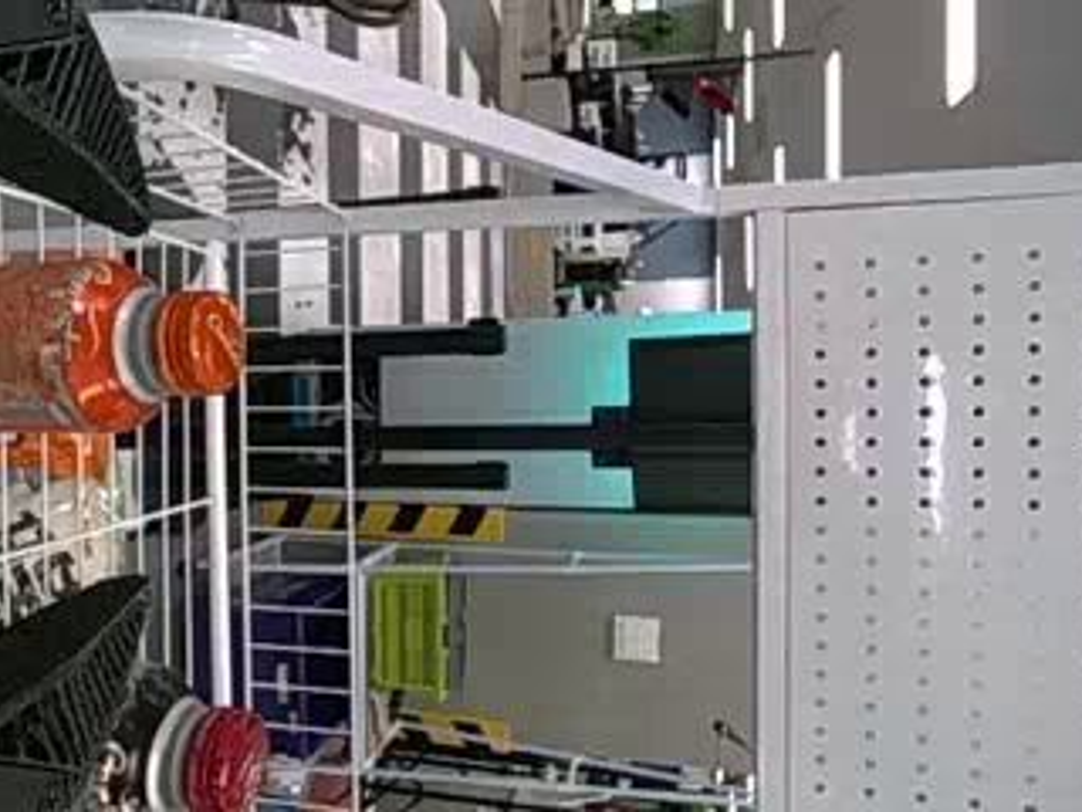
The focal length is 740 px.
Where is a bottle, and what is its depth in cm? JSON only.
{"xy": [49, 346], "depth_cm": 24.8}
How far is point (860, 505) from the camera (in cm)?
39.3
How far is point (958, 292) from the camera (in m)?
0.379
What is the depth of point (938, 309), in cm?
38.1
